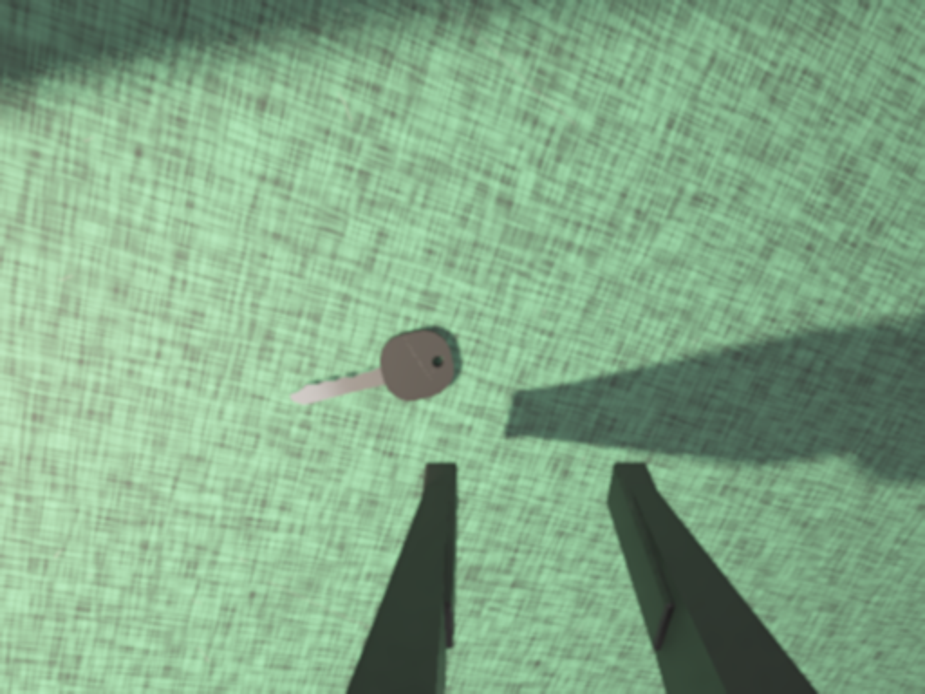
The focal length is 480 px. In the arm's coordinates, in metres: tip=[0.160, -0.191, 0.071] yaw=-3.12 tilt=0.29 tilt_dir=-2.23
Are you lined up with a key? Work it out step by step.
Key: pixel (394, 371)
Going straight down, the gripper lands at: (504, 430)
Gap right in the image ≈ -0.036 m
Gap up in the image ≈ 0.026 m
Image right, in the arm's axes = (cos(yaw), sin(yaw)) = (cos(-3.12), sin(-3.12)) = (-1.000, -0.022)
Image up, in the arm's axes = (-sin(yaw), cos(yaw)) = (0.022, -1.000)
Move = gap right × image right + gap up × image up = -0.036 × (-1.000, -0.022) + 0.026 × (0.022, -1.000) = (0.037, -0.025) m
Target = tip + move = (0.160, -0.191) + (0.037, -0.025) = (0.197, -0.216) m
Distance to move = √(0.037² + (-0.025)²) = 0.045 m
Lined up (within 0.02 m)? 0.045 ≥ 0.02, so no
